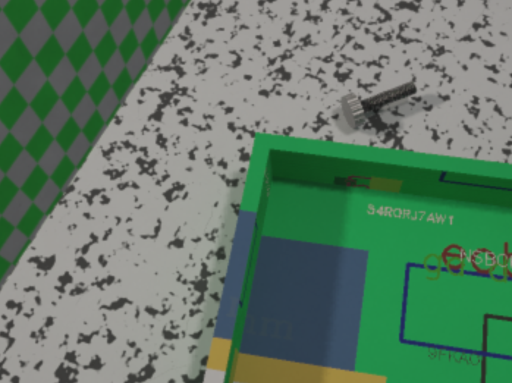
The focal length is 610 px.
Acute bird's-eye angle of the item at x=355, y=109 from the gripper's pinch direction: 23°
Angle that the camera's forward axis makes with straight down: 26°
